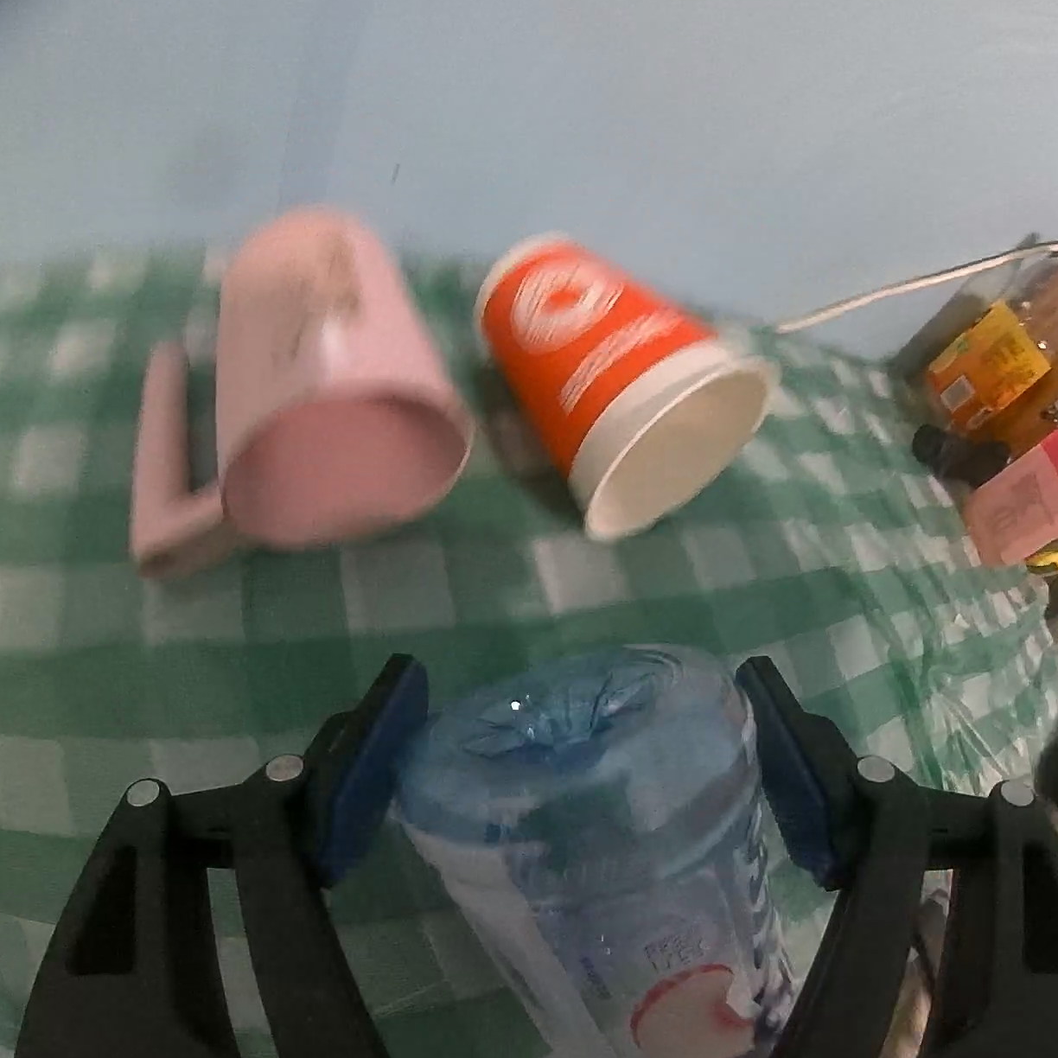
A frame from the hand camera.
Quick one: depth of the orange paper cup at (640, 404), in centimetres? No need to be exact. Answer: Roughly 15 cm.
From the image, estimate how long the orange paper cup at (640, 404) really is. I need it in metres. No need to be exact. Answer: Roughly 0.12 m.
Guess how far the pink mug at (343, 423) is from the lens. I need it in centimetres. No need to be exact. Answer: Roughly 15 cm.
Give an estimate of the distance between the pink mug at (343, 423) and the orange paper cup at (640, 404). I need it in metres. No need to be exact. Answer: Roughly 0.09 m.
